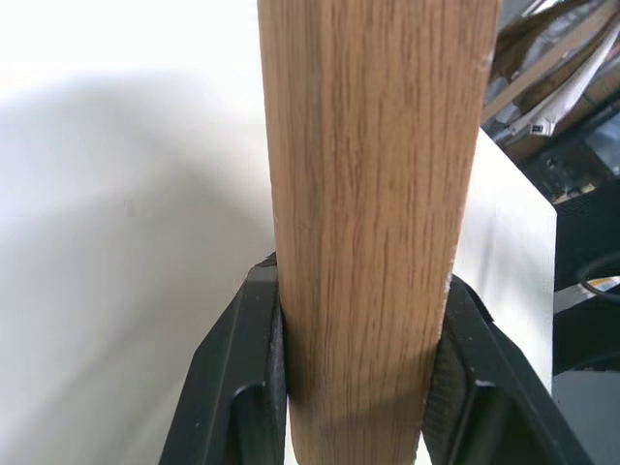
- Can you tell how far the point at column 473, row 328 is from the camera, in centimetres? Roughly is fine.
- about 6cm
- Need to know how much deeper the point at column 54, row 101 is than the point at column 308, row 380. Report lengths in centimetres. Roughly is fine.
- about 11cm
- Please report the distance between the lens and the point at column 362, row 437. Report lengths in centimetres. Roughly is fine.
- about 7cm
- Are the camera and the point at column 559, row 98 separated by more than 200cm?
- no
